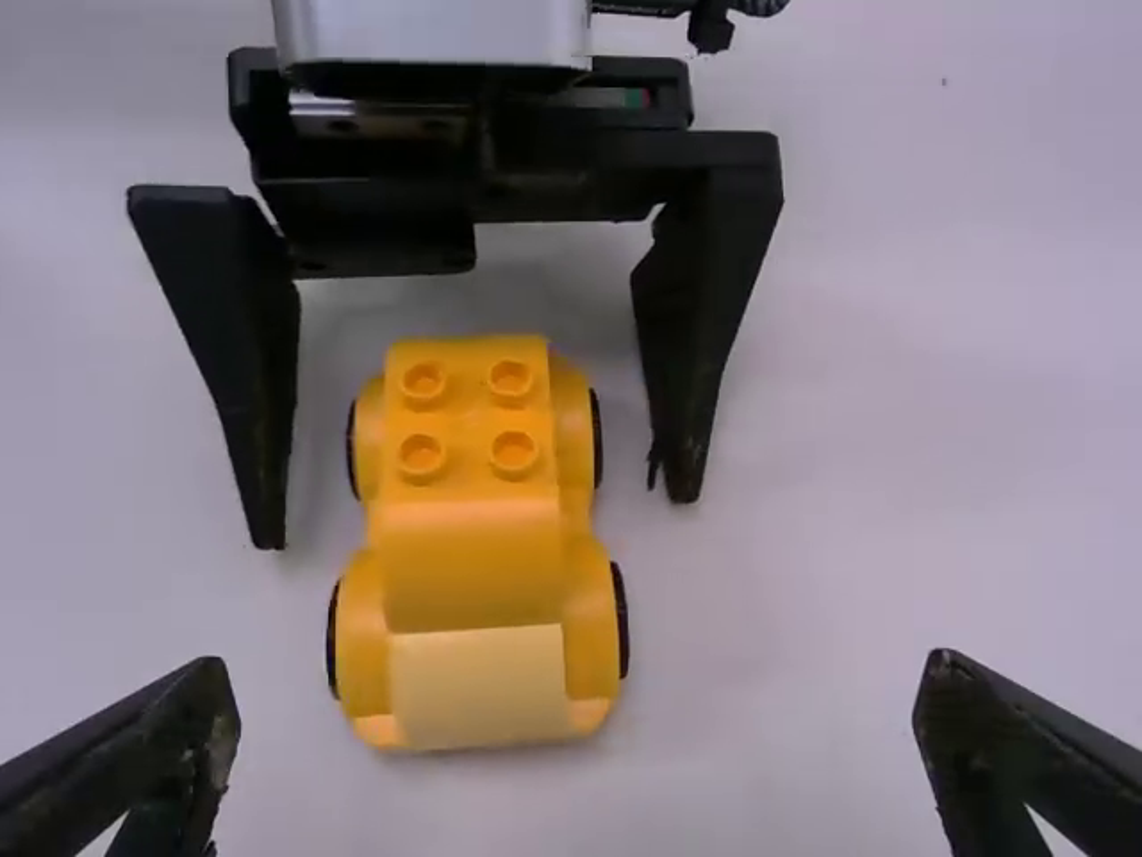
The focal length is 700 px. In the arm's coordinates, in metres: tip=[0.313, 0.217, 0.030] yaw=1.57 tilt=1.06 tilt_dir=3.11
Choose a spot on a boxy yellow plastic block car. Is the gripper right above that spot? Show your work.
Boxy yellow plastic block car: at (477, 634)
Going straight down, the gripper lands at: (559, 777)
Error right in the picture: about -0.017 m
Error up in the picture: about 0.019 m
Picture right, in the arm's axes = (cos(yaw), sin(yaw)) = (cos(1.57), sin(1.57)) = (0.001, 1.000)
Picture up, in the arm's axes = (-sin(yaw), cos(yaw)) = (-1.000, 0.001)
Move = error right * picture right + error up * picture up = -0.017 * (0.001, 1.000) + 0.019 * (-1.000, 0.001) = (-0.019, -0.017) m
New position = tip + move = (0.313, 0.217) + (-0.019, -0.017) = (0.294, 0.200) m
Distance to move = sqrt((-0.019)^2 + (-0.017)^2) = 0.025 m
Lined up (within 0.02 m)? 0.025 >= 0.02, so no
